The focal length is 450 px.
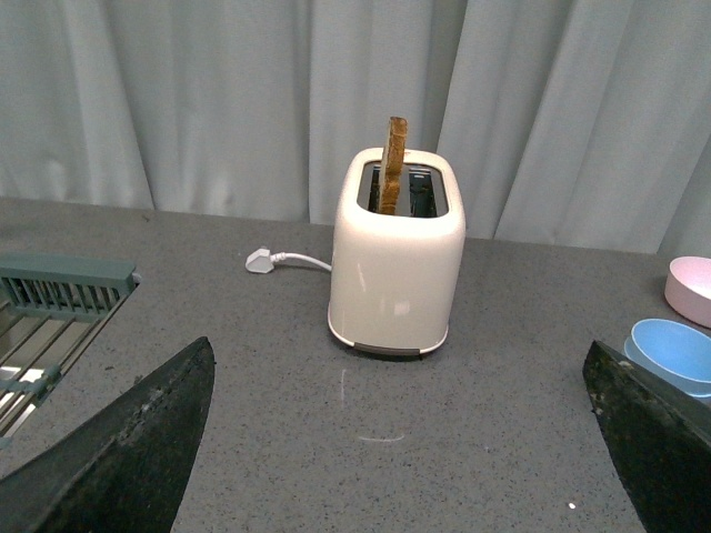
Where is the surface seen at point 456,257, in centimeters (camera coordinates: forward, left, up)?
(42.8, -9.7, 1.5)

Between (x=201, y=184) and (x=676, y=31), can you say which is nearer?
(x=676, y=31)

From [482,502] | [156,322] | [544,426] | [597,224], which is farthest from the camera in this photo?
[597,224]

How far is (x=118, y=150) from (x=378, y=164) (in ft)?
1.462

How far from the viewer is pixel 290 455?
386mm

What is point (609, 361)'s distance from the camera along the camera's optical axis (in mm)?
90

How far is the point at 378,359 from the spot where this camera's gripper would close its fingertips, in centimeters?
39.4

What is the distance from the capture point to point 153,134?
70.0 cm

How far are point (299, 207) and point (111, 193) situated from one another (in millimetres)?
322

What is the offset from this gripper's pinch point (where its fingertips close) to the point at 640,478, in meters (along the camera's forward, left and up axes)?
(-0.020, -0.044, -0.017)

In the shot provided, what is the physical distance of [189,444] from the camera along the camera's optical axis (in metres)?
0.088

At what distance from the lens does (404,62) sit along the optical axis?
0.591 meters

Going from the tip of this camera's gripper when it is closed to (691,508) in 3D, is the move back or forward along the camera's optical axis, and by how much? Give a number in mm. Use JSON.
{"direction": "back", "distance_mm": 30}

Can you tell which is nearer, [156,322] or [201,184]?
[156,322]

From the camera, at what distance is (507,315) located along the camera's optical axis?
1.856ft

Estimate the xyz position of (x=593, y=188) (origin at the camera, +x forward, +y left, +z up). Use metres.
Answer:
(0.671, -0.364, 0.129)

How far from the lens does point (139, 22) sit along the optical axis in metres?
0.606

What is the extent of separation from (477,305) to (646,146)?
13.40 inches

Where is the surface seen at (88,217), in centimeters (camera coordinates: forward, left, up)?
(72.6, 44.0, 9.2)

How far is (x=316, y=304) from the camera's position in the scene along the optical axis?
0.563 m

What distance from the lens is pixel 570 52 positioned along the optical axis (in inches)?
21.83

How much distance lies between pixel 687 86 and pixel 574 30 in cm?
17.9

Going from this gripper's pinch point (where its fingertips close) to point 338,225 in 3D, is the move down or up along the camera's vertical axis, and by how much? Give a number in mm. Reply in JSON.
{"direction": "up", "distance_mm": 67}

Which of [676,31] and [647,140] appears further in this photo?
[647,140]

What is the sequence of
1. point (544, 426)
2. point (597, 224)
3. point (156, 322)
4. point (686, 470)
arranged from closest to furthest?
1. point (686, 470)
2. point (544, 426)
3. point (156, 322)
4. point (597, 224)

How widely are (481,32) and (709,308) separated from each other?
17.78 inches

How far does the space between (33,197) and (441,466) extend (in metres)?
0.808
